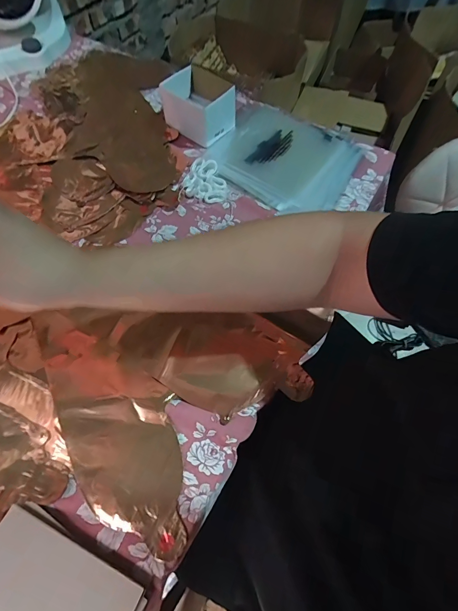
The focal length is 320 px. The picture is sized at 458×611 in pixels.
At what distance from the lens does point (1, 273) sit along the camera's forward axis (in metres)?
0.270

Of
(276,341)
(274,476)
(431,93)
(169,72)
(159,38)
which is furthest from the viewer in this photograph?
(159,38)

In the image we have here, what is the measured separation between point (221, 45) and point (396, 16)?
901 millimetres

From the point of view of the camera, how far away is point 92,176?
594 millimetres

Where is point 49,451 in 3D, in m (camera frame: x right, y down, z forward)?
(-0.213, 0.173, 0.381)

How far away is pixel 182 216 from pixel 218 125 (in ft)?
0.687

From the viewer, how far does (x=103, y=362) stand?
0.429 metres

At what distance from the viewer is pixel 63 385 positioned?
1.365ft

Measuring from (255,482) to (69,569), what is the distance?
208 mm

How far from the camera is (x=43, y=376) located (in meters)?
0.420

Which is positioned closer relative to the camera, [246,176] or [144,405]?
[144,405]

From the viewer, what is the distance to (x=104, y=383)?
41.7 cm

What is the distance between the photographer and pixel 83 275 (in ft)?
0.982

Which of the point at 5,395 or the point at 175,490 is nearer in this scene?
the point at 175,490

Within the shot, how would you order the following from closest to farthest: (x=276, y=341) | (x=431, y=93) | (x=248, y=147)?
(x=276, y=341)
(x=248, y=147)
(x=431, y=93)

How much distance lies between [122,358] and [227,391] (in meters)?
0.148

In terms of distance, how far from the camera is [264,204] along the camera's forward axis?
0.568 m

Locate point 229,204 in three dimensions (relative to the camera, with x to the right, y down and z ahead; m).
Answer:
(0.001, -0.180, 0.573)

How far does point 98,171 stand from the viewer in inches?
23.51

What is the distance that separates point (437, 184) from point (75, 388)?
0.905 m

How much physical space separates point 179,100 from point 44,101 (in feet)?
1.025

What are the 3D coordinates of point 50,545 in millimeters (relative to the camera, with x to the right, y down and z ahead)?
(-181, 243, 327)

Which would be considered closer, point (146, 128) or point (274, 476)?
point (274, 476)
